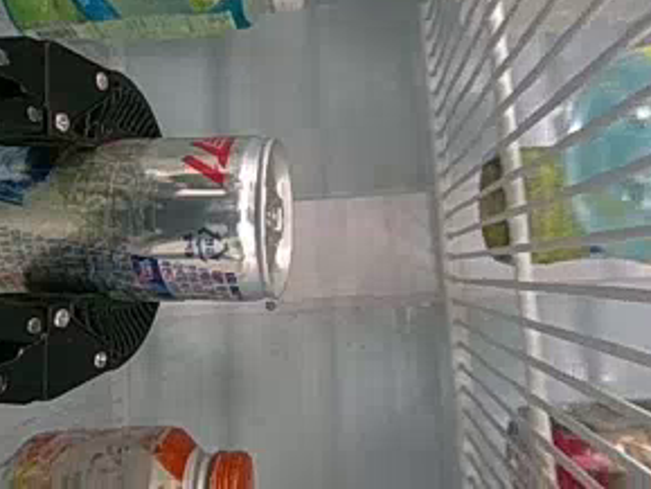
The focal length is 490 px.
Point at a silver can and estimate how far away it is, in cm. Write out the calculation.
Pixel: (136, 219)
Edge pixels: (101, 147), (101, 291)
Apparent span = 291 - 147 = 144 px
Actual span ~ 4.3 cm
Depth = focal length * actual span / apparent span = 490 * 4.3 / 144 = 14.6 cm
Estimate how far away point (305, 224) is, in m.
0.418
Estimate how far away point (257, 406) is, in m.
0.414
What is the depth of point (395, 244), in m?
0.409
